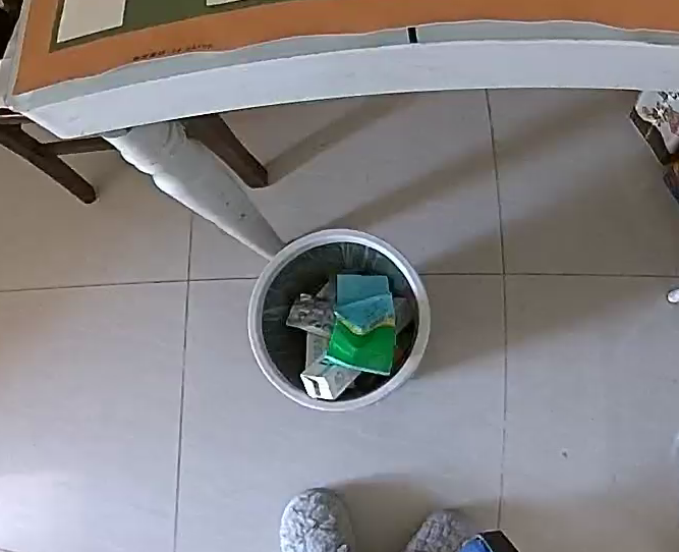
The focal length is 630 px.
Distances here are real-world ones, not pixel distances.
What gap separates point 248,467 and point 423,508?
0.313 meters

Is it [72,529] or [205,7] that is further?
[72,529]

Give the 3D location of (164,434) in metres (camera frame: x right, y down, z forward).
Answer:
(-0.316, 0.288, 1.087)

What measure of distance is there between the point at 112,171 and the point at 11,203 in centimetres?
27.3

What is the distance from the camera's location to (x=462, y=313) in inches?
41.33

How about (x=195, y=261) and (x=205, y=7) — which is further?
(x=195, y=261)

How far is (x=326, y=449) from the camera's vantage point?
1.034 m

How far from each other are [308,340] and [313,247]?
0.130 metres

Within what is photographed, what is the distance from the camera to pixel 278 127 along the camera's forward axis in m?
1.193

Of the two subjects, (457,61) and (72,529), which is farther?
(72,529)

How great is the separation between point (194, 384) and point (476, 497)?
1.760ft

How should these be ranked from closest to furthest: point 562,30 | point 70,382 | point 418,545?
point 562,30
point 418,545
point 70,382

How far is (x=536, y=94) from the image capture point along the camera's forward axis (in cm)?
112.0

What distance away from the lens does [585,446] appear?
0.963 m

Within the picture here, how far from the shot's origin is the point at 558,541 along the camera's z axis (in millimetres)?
932

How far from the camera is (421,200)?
1.108 meters

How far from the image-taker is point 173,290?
115.4 centimetres

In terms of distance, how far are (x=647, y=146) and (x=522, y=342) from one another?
0.452 metres

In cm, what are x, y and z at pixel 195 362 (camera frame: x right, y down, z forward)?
(-26.0, 15.6, 111.2)

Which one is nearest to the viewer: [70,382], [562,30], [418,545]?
[562,30]

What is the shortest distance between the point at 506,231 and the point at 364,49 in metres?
0.722

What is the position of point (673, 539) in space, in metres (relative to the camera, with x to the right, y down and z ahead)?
(0.597, 0.406, 0.898)

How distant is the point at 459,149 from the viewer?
44.08 inches
